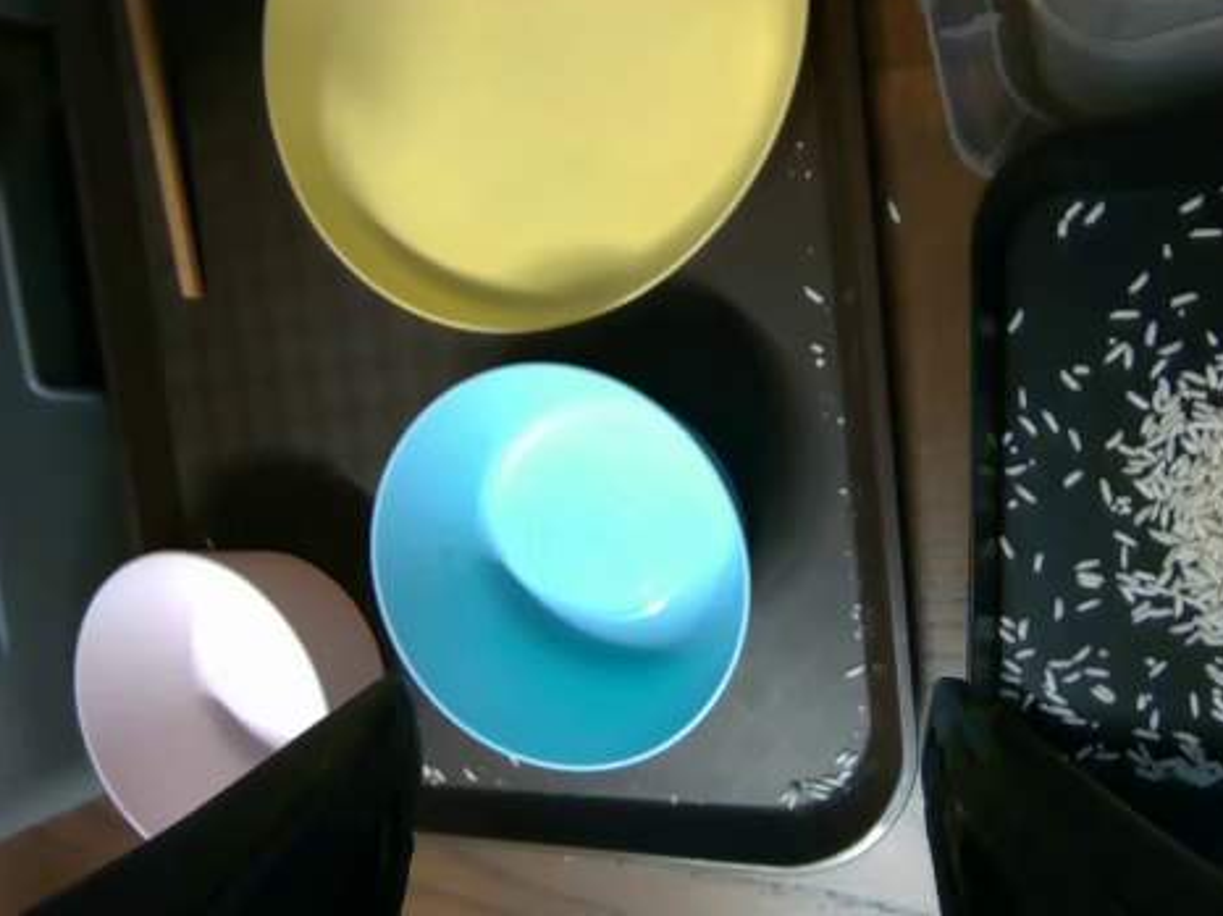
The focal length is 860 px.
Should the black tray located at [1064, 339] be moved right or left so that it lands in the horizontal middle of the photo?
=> left
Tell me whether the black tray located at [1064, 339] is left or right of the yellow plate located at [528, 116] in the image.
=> right
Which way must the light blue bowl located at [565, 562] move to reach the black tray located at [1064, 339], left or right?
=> right
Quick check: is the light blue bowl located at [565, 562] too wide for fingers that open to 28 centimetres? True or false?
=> false
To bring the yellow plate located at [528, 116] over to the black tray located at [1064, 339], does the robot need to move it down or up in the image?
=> down
